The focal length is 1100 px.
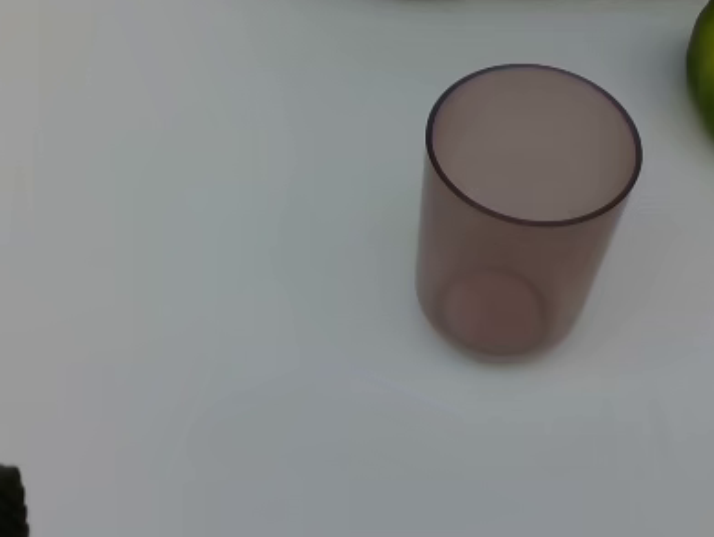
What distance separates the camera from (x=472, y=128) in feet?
1.175

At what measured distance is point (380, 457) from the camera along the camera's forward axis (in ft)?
1.268

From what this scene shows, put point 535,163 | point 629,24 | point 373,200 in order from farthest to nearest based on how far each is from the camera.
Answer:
point 629,24 → point 373,200 → point 535,163

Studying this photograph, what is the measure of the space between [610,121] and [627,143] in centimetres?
1.1

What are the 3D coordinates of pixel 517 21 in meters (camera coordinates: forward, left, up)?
(0.519, -0.076, 0.117)

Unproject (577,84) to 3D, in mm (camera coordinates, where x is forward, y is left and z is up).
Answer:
(356, -71, 59)

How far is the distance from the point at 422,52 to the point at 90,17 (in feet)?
0.510

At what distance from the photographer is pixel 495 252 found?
0.341 metres

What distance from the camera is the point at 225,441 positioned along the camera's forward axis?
1.275 feet

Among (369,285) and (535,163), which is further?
(369,285)

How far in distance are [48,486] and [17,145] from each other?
15.8 cm

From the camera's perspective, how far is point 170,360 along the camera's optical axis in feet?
1.335

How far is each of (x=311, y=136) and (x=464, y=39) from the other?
3.68 inches

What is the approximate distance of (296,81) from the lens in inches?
19.40

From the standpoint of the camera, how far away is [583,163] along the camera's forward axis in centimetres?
35.9

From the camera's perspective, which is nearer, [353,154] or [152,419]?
[152,419]

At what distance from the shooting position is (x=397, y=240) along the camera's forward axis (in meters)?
0.442
